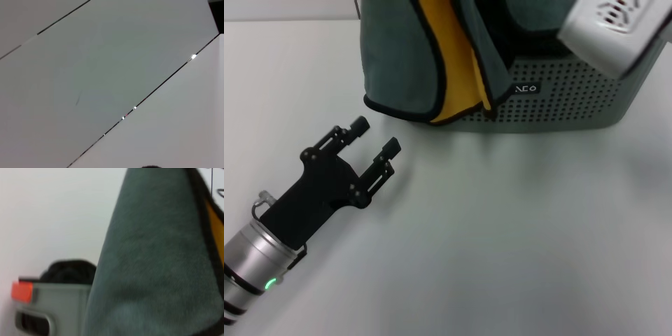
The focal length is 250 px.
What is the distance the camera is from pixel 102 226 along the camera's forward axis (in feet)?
1.68

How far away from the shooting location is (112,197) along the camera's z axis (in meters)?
0.54

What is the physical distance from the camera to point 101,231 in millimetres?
508

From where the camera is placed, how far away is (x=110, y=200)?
20.91 inches
